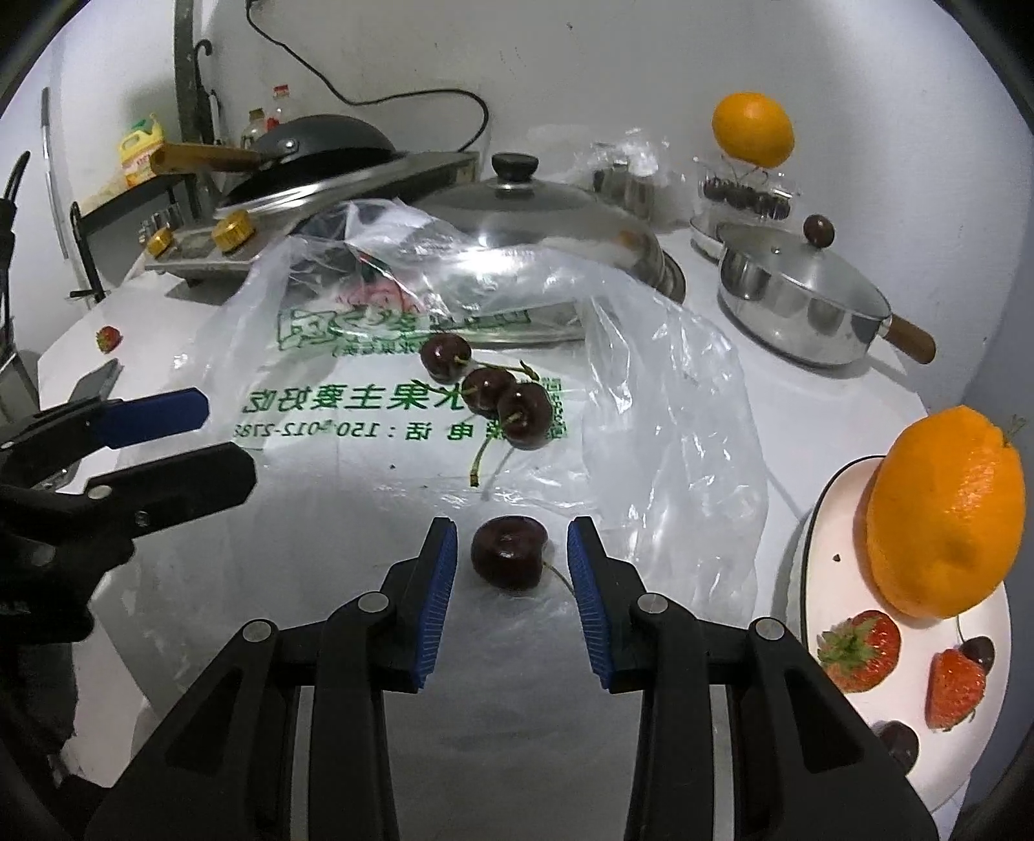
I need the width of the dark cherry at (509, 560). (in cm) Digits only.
2.6
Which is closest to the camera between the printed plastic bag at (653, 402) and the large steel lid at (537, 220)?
printed plastic bag
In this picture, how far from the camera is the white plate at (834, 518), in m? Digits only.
0.139
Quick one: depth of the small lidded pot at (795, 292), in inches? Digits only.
8.4
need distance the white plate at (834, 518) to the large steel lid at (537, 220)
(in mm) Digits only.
279
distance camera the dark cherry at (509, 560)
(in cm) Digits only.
13.3
